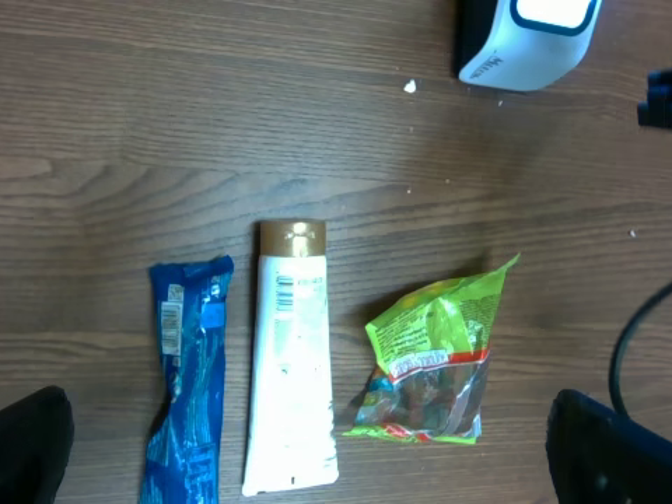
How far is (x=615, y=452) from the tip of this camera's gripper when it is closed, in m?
0.056

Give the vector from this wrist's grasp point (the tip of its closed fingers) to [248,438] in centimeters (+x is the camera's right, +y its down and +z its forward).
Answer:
(-6.0, 10.9, 24.8)

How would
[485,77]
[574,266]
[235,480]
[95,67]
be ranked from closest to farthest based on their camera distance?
1. [95,67]
2. [235,480]
3. [485,77]
4. [574,266]

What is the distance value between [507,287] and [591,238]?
104 mm

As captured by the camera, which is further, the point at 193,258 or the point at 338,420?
the point at 338,420

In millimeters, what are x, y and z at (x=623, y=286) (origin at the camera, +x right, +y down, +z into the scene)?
(282, 34, 465)

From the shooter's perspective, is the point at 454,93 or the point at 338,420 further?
the point at 454,93

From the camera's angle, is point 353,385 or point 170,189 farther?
point 353,385

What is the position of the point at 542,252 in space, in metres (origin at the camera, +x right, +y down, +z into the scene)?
(0.191, 0.001, 0.437)

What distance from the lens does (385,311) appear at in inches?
13.86

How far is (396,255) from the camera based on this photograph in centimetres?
39.2

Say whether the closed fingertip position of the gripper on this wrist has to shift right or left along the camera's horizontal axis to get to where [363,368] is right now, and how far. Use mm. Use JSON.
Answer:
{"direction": "right", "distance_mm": 29}

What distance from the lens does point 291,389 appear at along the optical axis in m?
0.334

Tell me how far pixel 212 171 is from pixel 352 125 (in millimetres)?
122

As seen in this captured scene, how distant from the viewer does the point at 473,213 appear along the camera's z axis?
41.4cm

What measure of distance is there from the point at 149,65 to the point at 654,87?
32.7 cm

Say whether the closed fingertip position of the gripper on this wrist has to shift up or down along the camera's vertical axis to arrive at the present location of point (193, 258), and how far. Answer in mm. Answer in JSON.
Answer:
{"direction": "up", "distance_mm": 29}

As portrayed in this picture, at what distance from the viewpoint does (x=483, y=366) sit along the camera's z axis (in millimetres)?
360

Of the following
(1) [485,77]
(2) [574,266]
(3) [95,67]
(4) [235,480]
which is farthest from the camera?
(2) [574,266]

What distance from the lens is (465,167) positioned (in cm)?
41.2

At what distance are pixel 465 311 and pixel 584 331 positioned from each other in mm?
171

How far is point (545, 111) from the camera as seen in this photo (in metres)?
0.437

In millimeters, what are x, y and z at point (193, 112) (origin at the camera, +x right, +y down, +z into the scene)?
(-109, -107, 341)

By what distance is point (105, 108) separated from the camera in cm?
32.2

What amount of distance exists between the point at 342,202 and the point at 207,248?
11.5 cm

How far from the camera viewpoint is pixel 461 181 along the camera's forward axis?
410 mm

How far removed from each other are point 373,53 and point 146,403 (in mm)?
334
